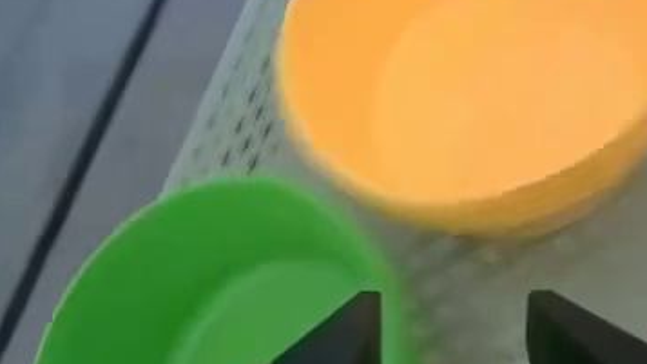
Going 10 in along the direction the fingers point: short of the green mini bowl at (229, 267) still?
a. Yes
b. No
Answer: b
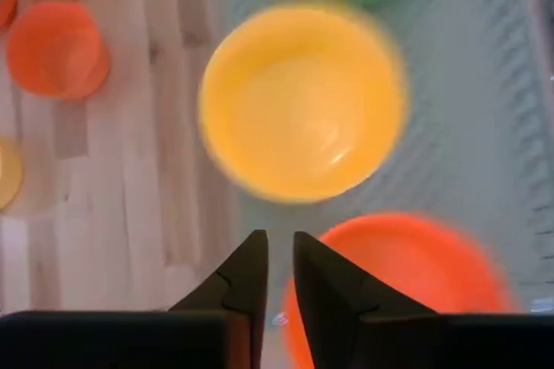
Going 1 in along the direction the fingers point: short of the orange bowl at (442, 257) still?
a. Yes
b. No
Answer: a
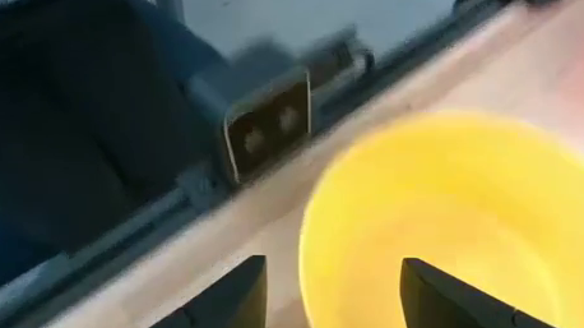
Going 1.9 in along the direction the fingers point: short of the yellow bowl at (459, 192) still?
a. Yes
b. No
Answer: a
